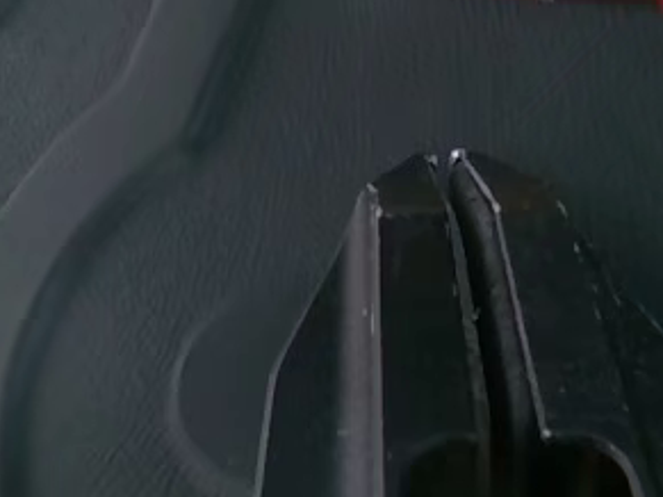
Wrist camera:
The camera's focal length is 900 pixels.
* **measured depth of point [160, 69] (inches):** 5
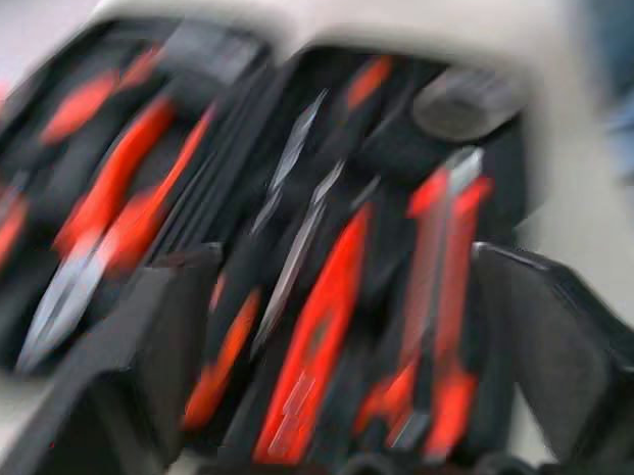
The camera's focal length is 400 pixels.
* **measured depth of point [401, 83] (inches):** 10
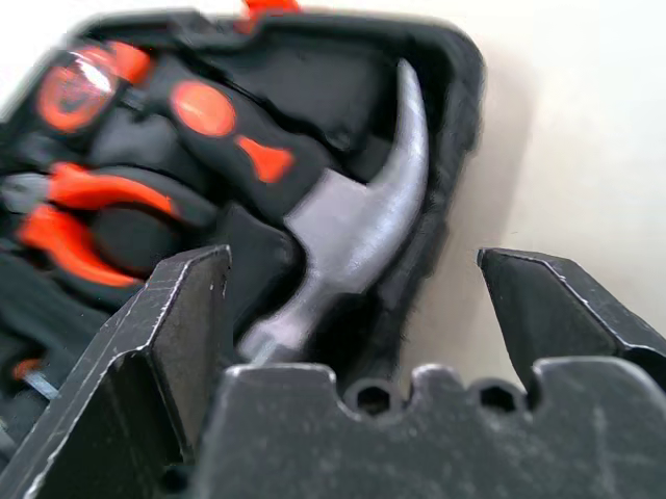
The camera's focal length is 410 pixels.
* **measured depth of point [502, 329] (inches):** 4
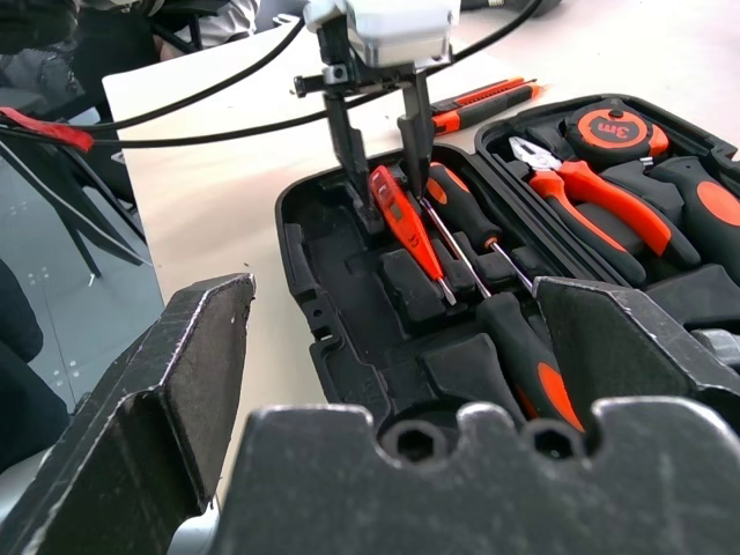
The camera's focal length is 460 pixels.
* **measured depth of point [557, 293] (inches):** 4
